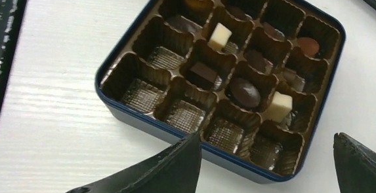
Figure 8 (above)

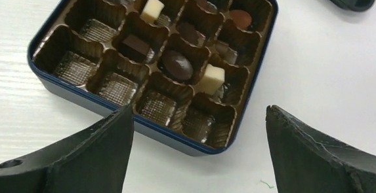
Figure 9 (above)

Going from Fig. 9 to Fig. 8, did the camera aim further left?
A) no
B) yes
B
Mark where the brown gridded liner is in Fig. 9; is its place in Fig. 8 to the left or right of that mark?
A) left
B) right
B
